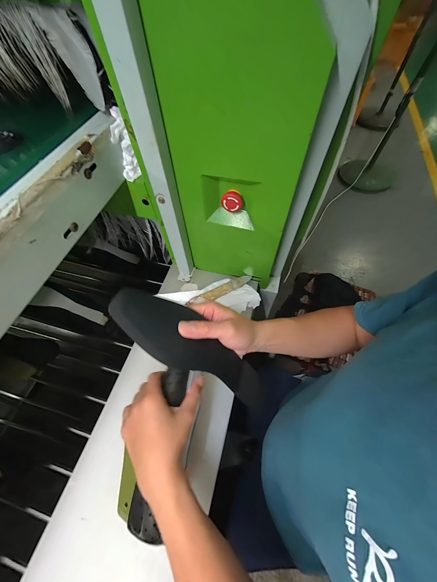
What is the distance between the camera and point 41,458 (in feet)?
1.44

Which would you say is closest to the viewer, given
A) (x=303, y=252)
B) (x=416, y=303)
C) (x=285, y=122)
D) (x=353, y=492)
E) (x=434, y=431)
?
(x=434, y=431)

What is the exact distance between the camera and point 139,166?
37.5 cm

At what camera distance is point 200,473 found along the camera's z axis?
39.6 centimetres

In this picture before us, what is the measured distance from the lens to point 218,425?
0.42 meters

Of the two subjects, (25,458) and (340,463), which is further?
(25,458)

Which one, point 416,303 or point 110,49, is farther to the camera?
point 416,303

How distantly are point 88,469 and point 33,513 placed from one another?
0.12 m

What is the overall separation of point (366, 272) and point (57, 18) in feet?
5.48

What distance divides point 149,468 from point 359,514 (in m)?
0.23

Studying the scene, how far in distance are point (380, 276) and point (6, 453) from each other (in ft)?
5.86

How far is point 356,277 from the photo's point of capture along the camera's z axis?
1.45m

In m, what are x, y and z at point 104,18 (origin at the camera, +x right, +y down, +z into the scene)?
(-0.105, -0.252, 0.205)

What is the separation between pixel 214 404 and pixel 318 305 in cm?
51.5

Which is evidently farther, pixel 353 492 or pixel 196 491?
pixel 196 491

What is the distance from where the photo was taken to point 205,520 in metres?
0.28

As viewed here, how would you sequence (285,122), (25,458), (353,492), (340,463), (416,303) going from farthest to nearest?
(25,458) → (285,122) → (416,303) → (340,463) → (353,492)

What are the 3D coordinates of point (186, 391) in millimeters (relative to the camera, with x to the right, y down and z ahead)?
(-53, 165, 365)

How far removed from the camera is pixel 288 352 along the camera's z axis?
0.40 meters

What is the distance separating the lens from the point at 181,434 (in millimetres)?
312

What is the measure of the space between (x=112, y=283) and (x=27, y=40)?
472mm

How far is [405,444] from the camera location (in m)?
0.19

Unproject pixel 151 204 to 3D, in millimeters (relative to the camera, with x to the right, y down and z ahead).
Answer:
(-130, -169, 434)
